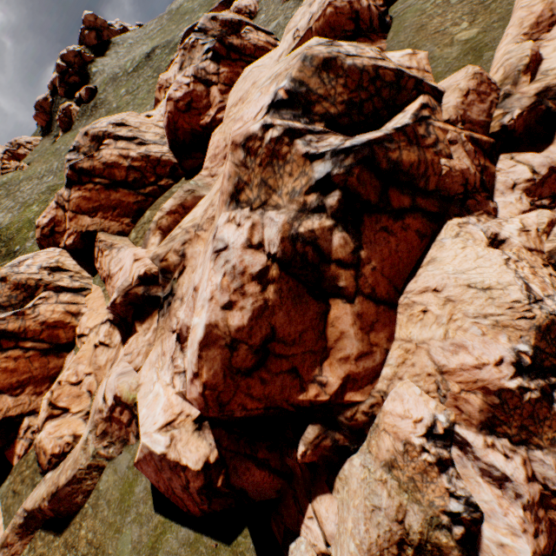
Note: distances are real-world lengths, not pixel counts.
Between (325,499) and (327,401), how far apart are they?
9.57 ft

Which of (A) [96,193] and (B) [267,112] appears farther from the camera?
(A) [96,193]

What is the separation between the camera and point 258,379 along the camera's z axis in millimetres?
8672

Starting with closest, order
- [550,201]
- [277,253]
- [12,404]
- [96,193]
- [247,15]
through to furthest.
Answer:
1. [277,253]
2. [550,201]
3. [12,404]
4. [96,193]
5. [247,15]

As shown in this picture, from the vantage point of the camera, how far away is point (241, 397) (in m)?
8.55

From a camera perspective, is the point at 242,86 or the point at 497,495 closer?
the point at 497,495

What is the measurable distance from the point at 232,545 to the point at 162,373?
24.1 ft

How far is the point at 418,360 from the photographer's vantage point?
748cm

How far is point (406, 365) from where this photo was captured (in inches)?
308

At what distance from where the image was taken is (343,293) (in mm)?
8336

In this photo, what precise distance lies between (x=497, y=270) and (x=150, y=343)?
16497mm

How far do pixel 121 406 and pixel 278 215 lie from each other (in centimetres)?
1323

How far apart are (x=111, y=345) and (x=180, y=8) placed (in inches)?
2833

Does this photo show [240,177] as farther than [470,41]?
No

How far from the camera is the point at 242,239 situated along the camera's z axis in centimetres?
927

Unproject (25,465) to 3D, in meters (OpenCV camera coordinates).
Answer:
(-16.67, 12.36, 18.36)

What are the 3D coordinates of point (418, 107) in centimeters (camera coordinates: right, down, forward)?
(488, -593, 966)

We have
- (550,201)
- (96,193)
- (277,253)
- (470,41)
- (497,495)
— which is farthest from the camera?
(96,193)

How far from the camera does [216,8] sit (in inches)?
1542

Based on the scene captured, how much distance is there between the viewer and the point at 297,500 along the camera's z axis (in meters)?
8.99

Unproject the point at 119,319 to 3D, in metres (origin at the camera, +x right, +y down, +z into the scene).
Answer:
(-10.66, 2.77, 18.69)

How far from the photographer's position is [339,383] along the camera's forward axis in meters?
8.45

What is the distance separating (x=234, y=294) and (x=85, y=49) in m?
87.3
